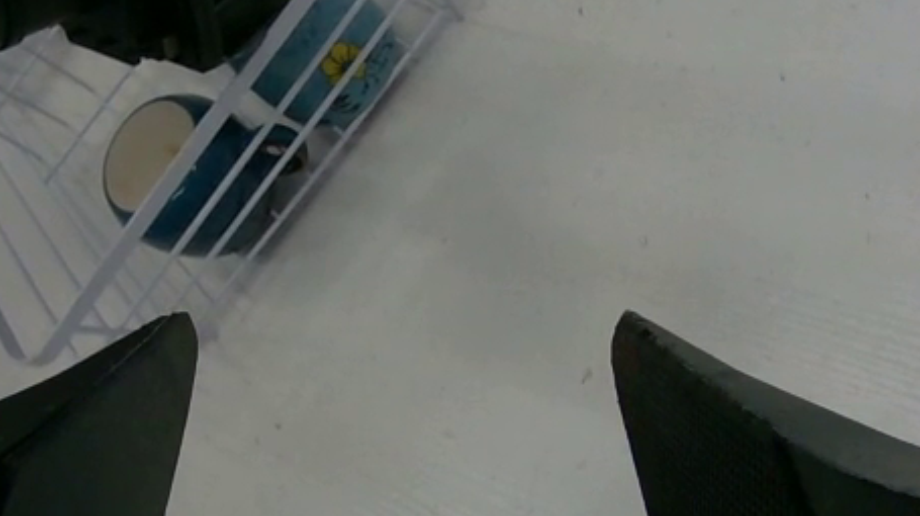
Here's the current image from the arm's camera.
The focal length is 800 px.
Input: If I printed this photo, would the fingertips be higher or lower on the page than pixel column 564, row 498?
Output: Higher.
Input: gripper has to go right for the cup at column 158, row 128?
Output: No.
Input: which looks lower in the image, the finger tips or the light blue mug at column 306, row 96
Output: The finger tips.
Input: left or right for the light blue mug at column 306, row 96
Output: Left.
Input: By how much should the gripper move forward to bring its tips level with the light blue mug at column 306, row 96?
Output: About 8.9 in.
